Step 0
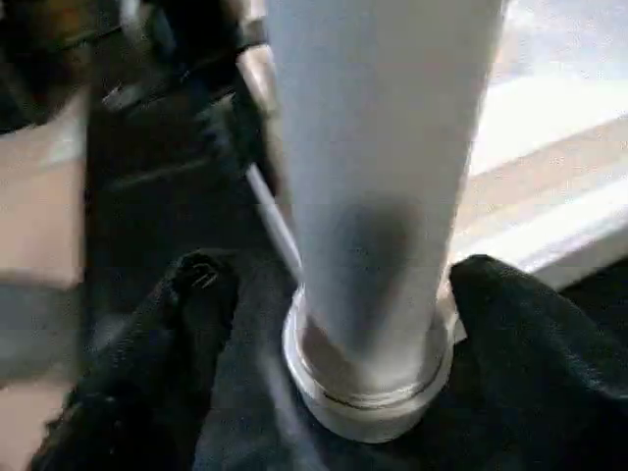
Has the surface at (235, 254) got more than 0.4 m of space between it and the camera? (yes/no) no
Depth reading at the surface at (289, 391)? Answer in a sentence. Its depth is about 0.200 m.
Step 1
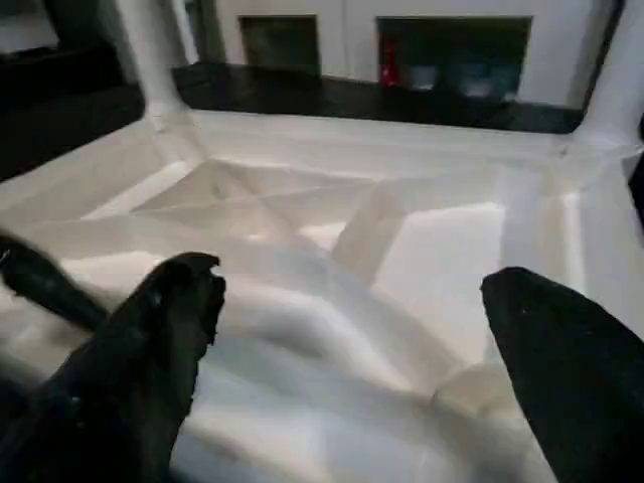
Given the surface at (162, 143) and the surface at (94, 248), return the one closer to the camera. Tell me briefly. The surface at (94, 248), by the look of it.
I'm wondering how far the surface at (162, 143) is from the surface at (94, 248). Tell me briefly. Roughly 0.202 m.
